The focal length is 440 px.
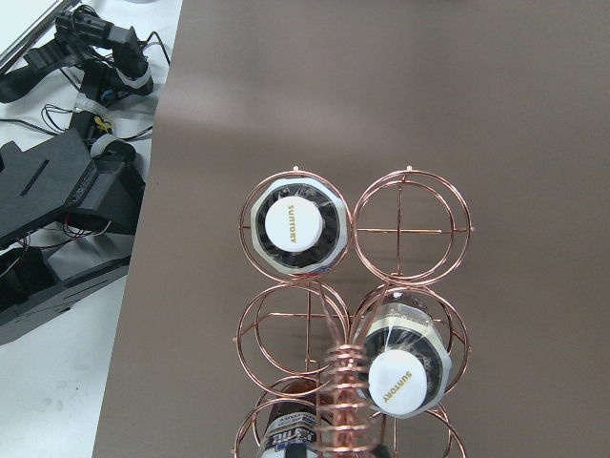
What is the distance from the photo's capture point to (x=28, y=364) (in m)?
0.707

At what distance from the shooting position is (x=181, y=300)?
1.839 feet

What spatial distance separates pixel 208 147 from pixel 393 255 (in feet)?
0.872

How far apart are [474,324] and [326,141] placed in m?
0.285

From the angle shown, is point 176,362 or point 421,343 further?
point 176,362

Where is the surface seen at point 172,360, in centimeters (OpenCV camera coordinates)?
(-16.8, 16.3, 56.2)

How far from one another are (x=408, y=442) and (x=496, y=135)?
38.6 cm

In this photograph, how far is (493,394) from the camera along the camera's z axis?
53.3 centimetres

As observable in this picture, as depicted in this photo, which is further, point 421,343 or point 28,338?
point 28,338

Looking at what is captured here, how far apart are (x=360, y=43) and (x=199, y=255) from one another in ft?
1.075

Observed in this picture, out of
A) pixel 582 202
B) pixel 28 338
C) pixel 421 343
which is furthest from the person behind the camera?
pixel 28 338

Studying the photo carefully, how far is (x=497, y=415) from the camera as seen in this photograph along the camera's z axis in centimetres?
53.3

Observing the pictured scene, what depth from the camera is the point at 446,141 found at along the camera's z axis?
0.533 m

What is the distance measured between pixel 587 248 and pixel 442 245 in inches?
6.61

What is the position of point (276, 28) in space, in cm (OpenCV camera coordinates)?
(-3.5, -25.1, 54.8)

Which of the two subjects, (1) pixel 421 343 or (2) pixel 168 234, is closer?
(1) pixel 421 343

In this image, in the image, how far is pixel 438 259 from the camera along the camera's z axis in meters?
0.537

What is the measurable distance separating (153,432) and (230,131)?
0.394 m

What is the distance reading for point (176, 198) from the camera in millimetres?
560

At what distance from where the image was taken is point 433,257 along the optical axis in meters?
0.538

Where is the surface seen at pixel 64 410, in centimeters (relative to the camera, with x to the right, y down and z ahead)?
(-38.3, 28.5, 70.2)

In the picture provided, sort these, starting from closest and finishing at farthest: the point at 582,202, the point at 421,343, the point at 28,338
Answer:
1. the point at 421,343
2. the point at 582,202
3. the point at 28,338

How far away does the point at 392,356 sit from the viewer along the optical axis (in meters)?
0.285
